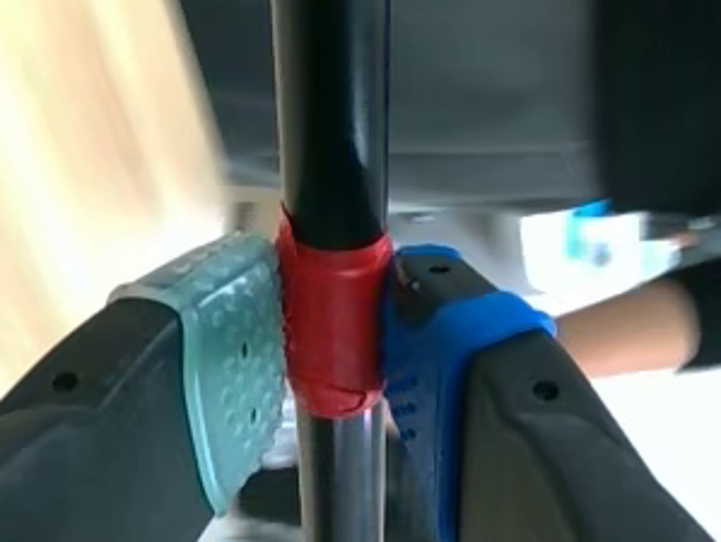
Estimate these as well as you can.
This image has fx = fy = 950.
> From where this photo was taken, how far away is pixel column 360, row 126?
10.9 centimeters or so.
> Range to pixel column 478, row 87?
Looks like 65.0 centimeters.
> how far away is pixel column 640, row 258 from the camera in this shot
Pixel column 640, row 258 sits about 217.4 centimeters away.
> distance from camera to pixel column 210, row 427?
Around 10.8 centimeters.
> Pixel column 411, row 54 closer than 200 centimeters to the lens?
yes
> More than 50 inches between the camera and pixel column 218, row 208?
no
